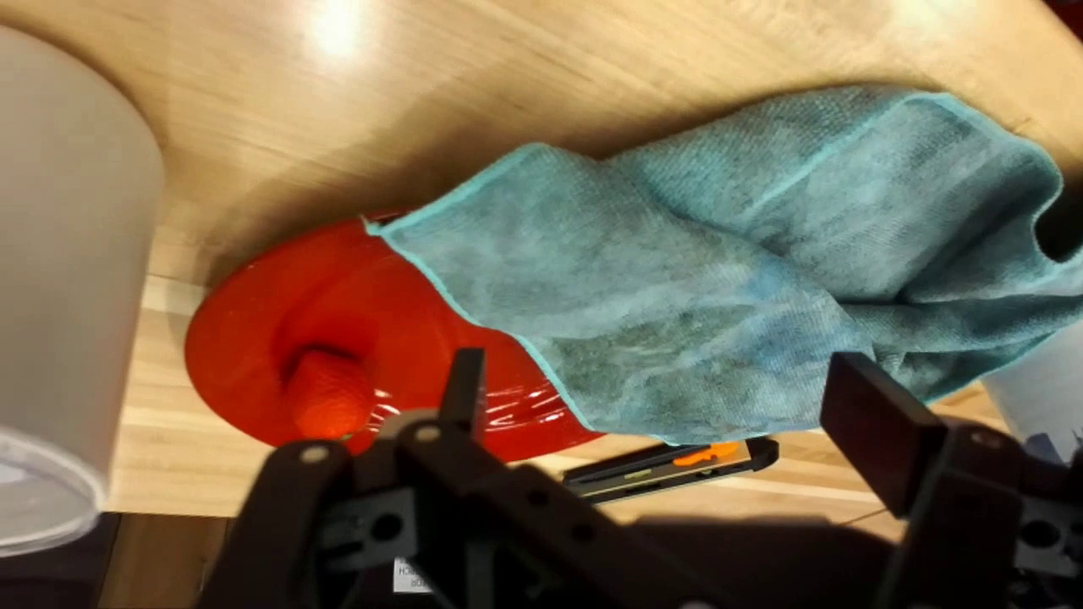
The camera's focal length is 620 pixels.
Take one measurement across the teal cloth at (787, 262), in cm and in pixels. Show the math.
True size ≈ 23.7 cm
Endpoints: (476, 323), (1040, 214)
Size in the image = √((1040 − 476)² + (323 − 214)²) = 574 px
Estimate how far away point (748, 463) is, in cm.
53.2
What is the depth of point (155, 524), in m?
2.255
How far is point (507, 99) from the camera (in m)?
0.213
